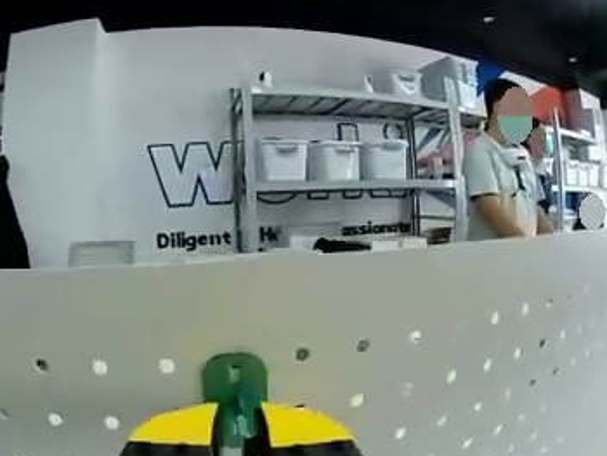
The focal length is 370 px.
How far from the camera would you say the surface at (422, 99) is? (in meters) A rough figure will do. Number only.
2.42
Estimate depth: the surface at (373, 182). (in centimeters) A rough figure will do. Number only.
237
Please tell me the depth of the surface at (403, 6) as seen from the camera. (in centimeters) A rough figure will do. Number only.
248
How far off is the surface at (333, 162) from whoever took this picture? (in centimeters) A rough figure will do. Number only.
227
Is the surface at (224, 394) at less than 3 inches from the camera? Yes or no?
No
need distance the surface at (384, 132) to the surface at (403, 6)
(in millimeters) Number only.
1103
